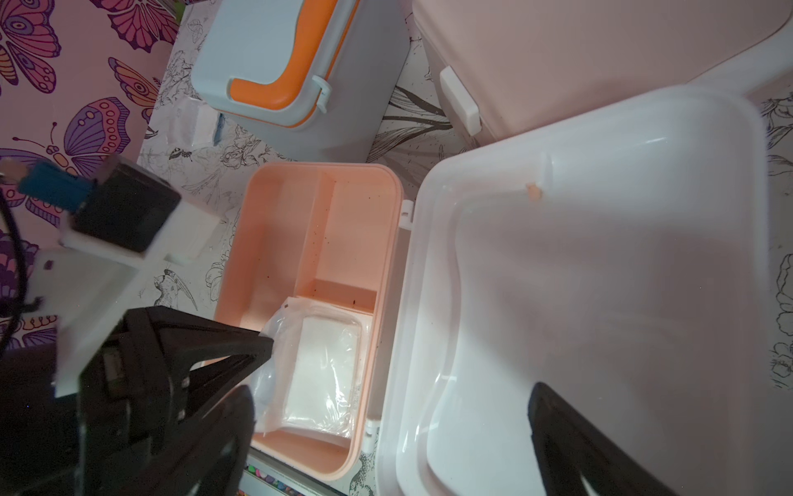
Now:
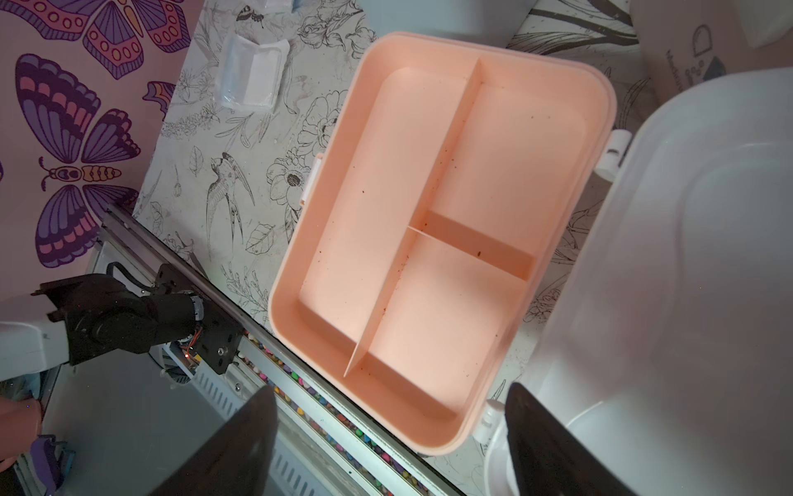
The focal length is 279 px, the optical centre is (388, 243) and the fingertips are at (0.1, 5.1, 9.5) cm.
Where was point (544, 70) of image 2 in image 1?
[361, 171]
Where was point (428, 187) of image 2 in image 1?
[306, 264]
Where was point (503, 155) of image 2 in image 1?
[355, 227]
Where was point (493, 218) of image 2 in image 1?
[355, 272]
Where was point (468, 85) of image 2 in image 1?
[320, 188]
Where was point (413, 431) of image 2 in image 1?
[318, 465]
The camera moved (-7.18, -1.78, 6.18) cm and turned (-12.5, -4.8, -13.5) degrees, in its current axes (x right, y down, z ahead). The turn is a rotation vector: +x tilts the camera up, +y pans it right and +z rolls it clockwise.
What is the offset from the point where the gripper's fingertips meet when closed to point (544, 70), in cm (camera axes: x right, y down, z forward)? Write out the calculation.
In image 1: (361, 171)
Lens distortion: small
With the camera's turn undone = (361, 171) rotated by (12.5, 4.8, 13.5) degrees = (410, 100)
Parallax in x = 410 − 544 = -134 px
Pixels from centre = 410 − 388 = 22 px
Depth = (focal length × move right − pixels from centre × move ahead) / parallax = (279 × (-7.18) − 22 × 6.18) / (-134) = (-2003.22 − 135.96) / (-134) = -2139.18 / (-134) = 16.0 cm
Right of the camera ≈ 8.9 cm
Down from the camera ≈ -9.3 cm
From the fingertips = (right, down, depth) − fingertips = (8.9, -9.3, 16.0) − (0.1, 5.1, 9.5) = (8.8, -14.4, 6.5) cm
Between the fingers? no
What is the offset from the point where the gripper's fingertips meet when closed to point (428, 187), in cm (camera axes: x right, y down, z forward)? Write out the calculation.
In image 1: (306, 264)
Lens distortion: small
With the camera's turn undone = (306, 264) rotated by (12.5, 4.8, 13.5) degrees = (334, 187)
Parallax in x = 334 − 428 = -94 px
Pixels from centre = 334 − 388 = -54 px
Depth = (focal length × move right − pixels from centre × move ahead) / parallax = (279 × (-7.18) − (-54) × 6.18) / (-94) = (-2003.22 − (-333.72)) / (-94) = -1669.5 / (-94) = 17.8 cm
Right of the camera ≈ 2.5 cm
Down from the camera ≈ -3.3 cm
From the fingertips = (right, down, depth) − fingertips = (2.5, -3.3, 17.8) − (0.1, 5.1, 9.5) = (2.4, -8.4, 8.3) cm
Between the fingers? no
